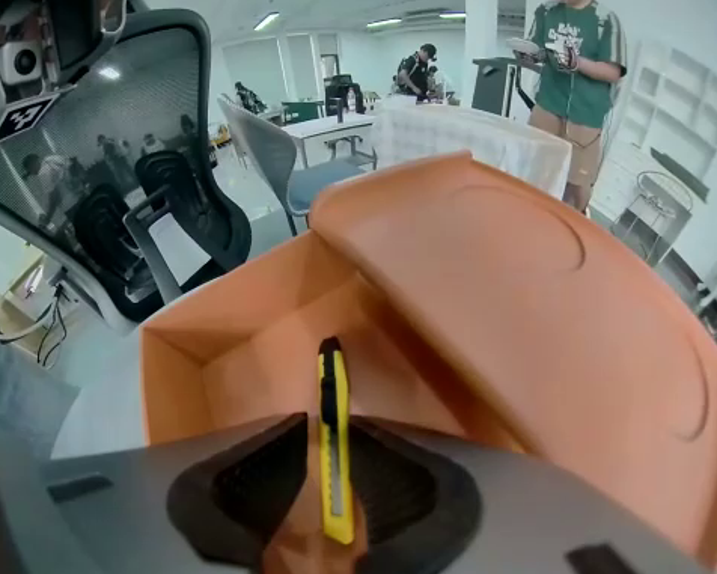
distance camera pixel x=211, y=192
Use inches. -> The camera is 20.1 inches from pixel x=211, y=192.
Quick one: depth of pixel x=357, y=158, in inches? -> Pixel x=357, y=158 sits about 78.5 inches away.
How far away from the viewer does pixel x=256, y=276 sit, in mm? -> 117 millimeters.
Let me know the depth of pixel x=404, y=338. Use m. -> Maybe 0.133 meters.
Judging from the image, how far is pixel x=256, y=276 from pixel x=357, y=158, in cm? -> Straight line: 221.9 centimeters.
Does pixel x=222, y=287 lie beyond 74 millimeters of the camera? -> yes
